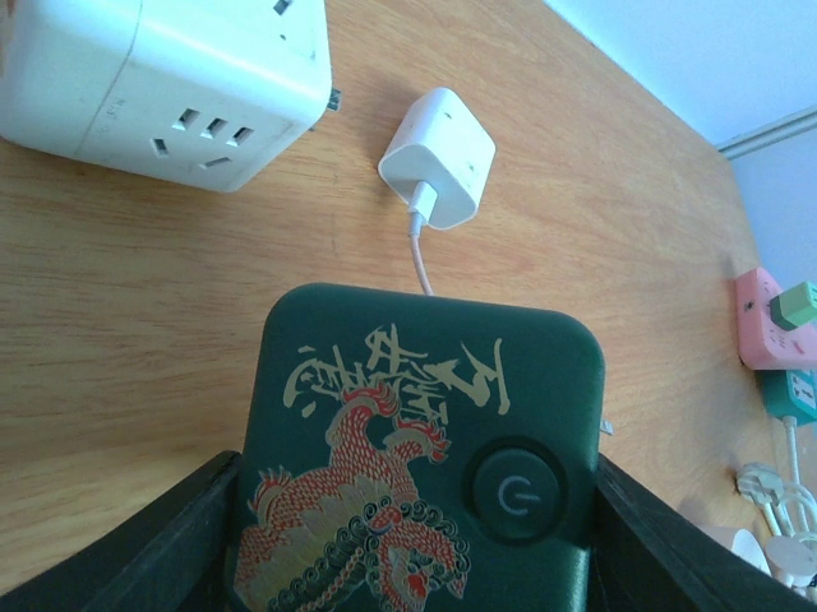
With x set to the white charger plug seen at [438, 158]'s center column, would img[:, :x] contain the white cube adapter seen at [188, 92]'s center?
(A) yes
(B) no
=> (A) yes
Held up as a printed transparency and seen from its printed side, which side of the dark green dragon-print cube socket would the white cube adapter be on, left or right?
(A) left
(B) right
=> (A) left
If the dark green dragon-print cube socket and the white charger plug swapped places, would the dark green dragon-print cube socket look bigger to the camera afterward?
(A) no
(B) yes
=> (A) no
